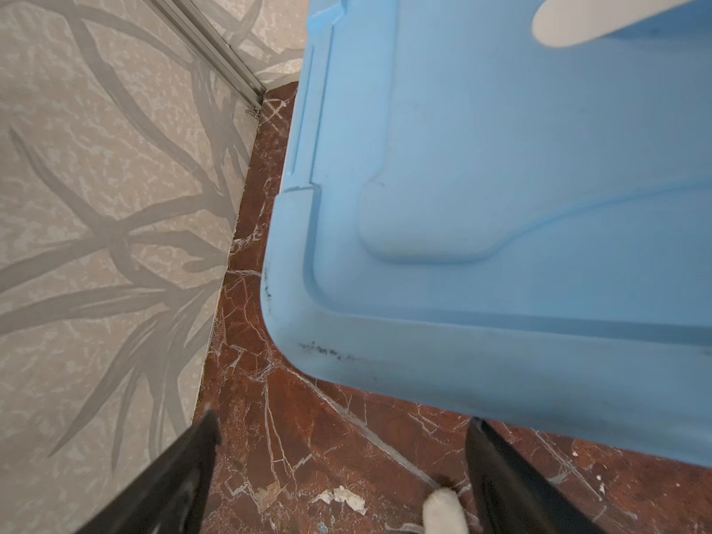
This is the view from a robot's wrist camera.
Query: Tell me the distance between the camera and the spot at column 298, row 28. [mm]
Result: approx. 410 millimetres
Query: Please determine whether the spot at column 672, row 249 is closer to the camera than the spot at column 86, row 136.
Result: yes
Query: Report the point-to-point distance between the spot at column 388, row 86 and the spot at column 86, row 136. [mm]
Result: approx. 369 millimetres
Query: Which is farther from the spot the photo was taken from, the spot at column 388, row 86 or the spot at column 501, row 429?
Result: the spot at column 501, row 429
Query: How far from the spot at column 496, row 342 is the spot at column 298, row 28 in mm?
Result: approx. 477 millimetres
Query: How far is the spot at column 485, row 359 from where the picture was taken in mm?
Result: approx. 87 millimetres
